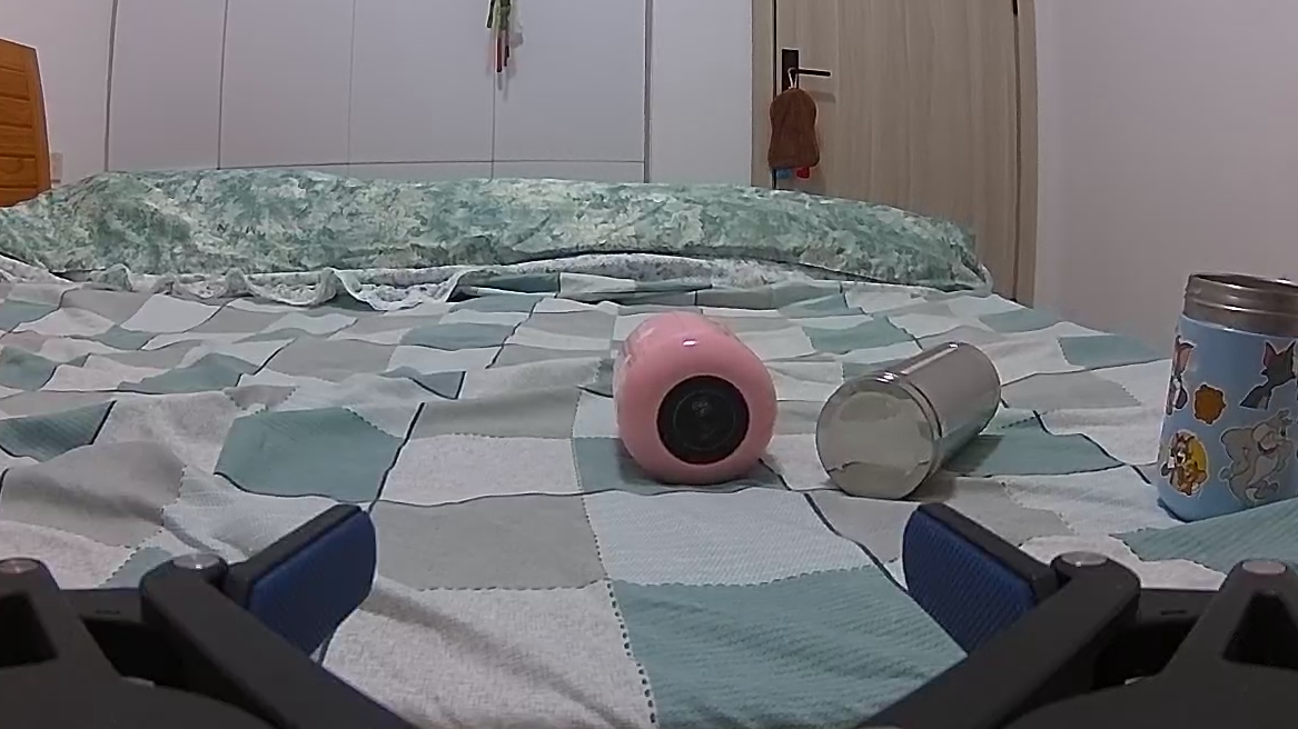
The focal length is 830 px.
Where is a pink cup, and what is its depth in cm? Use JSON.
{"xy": [694, 399], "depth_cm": 40.6}
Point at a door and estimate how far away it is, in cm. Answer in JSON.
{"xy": [890, 9], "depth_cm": 232.7}
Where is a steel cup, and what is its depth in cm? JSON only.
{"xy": [904, 415], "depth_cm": 38.0}
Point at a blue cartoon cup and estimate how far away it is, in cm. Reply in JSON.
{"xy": [1246, 410], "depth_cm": 29.3}
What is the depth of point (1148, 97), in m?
1.846
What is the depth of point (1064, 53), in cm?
223.2
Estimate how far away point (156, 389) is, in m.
0.564
